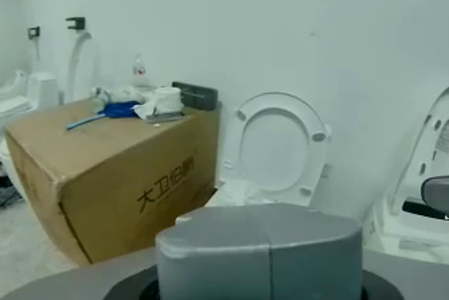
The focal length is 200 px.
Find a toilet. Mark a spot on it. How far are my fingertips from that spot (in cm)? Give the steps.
Where the fingertips would meet: pixel (265, 228), depth: about 11.0 cm
Toilet: pixel (276, 141), depth: about 69.8 cm
Ahead = object depth - fingertip depth = 69.8 - 11.0 = 58.8 cm
Right of the fingertips: about 7.8 cm
Down from the fingertips: about -2.9 cm
Distance = sqrt(ahead^2 + right^2 + down^2) = sqrt(58.8^2 + 7.8^2 + (-2.9)^2) = 59.4 cm
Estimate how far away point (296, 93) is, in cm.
89.7
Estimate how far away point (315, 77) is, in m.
0.85
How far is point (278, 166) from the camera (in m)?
0.71
